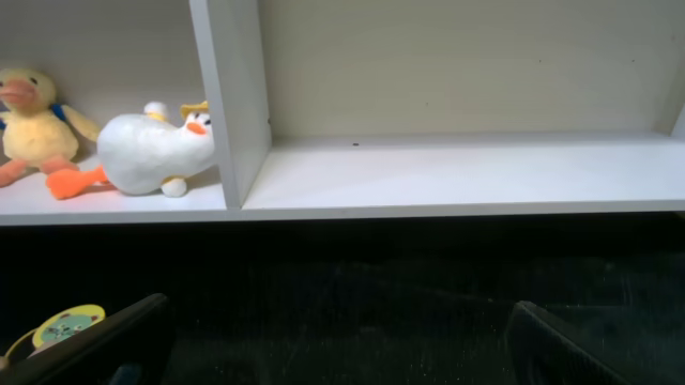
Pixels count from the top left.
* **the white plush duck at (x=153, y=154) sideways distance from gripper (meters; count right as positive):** -0.18
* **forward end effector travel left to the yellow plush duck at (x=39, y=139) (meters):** 0.28
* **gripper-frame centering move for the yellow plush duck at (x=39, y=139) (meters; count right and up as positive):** -0.34, -0.05
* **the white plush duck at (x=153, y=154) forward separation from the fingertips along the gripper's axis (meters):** 0.22
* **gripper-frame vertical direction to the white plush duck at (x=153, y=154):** down
